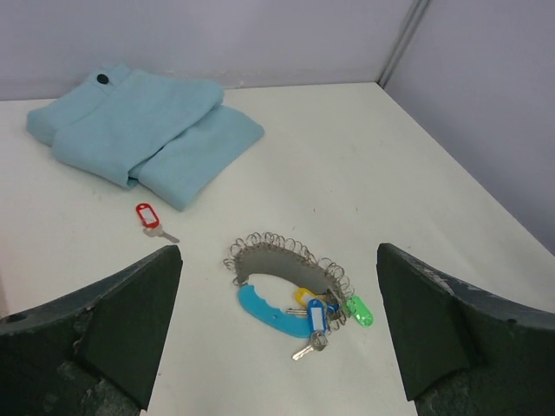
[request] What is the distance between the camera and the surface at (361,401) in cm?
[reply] 40.6 centimetres or so.
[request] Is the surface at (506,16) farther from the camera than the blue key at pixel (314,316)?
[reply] Yep.
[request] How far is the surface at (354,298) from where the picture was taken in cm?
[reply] The depth is 49.0 centimetres.
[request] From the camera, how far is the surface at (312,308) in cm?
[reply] About 45.4 centimetres.
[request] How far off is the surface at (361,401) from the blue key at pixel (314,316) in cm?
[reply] 11.3 centimetres or so.
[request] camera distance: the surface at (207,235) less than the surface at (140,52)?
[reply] Yep.
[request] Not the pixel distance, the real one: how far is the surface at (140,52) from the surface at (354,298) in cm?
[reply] Close to 58.3 centimetres.
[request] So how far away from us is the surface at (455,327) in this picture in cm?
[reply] 8.2 centimetres from the camera.
